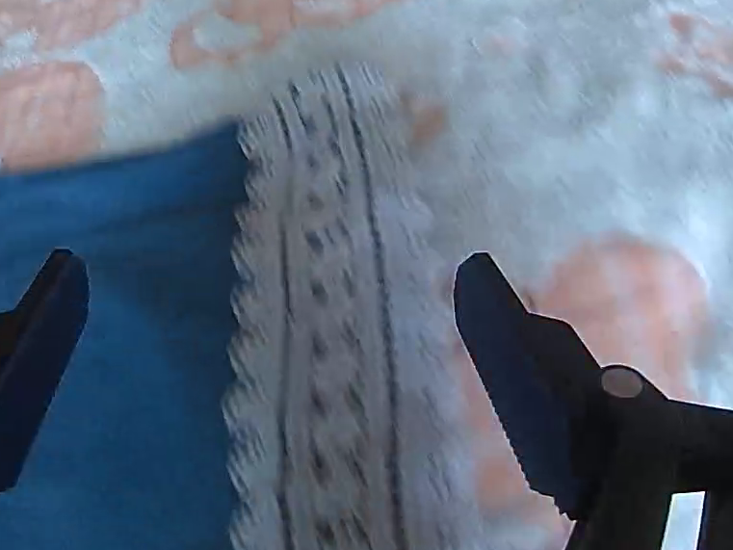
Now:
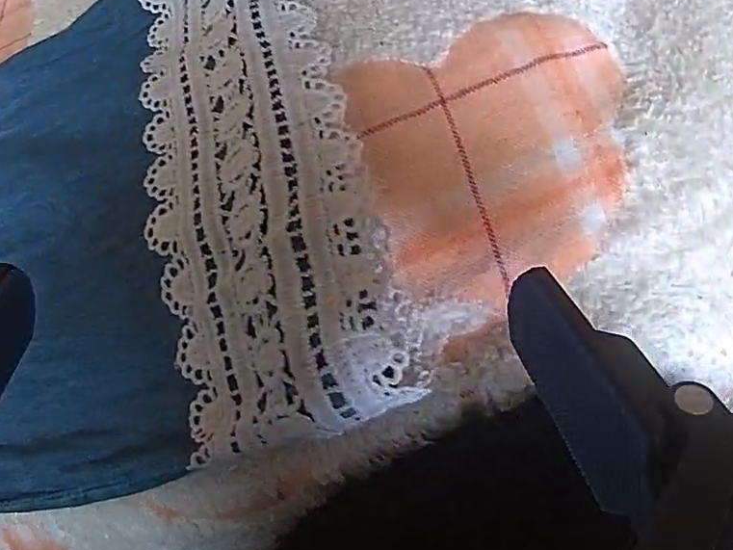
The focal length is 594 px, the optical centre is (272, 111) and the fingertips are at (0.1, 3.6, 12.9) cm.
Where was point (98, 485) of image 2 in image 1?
out of view
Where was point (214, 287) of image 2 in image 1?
[290, 481]
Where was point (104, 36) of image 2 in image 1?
[190, 173]
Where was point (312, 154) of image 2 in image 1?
[416, 381]
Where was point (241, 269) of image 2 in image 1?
[322, 474]
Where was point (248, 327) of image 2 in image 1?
[324, 528]
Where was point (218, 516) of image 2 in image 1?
out of view
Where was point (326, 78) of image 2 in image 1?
[436, 295]
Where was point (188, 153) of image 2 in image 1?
[280, 340]
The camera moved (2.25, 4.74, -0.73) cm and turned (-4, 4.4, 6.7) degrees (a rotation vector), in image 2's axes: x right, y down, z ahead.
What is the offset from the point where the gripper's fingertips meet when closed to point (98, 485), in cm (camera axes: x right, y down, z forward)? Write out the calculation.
In image 1: out of view, so can't triangulate
Depth by eye ≈ 14.4 cm
Right of the camera ≈ -5.1 cm
Down from the camera ≈ 11.0 cm
Offset = (right, down, depth) − fingertips = (-5.1, 11.0, 14.4) − (0.1, 3.6, 12.9) = (-5.2, 7.4, 1.5) cm
Between the fingers? no
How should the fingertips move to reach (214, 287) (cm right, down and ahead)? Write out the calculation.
In image 1: (290, 481)
Lens distortion: too large to triangulate
Depth by eye ≈ 16.0 cm
Right of the camera ≈ -1.6 cm
Down from the camera ≈ 4.9 cm
Offset = (right, down, depth) − fingertips = (-1.6, 4.9, 16.0) − (0.1, 3.6, 12.9) = (-1.7, 1.3, 3.1) cm
Between the fingers? no
